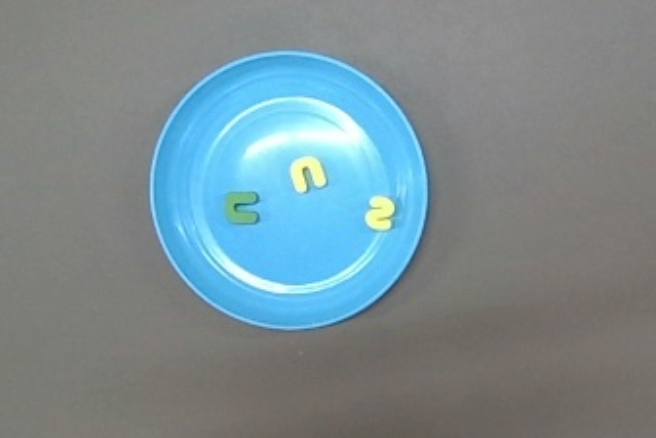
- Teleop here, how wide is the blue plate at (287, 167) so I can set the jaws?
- 19.7 cm
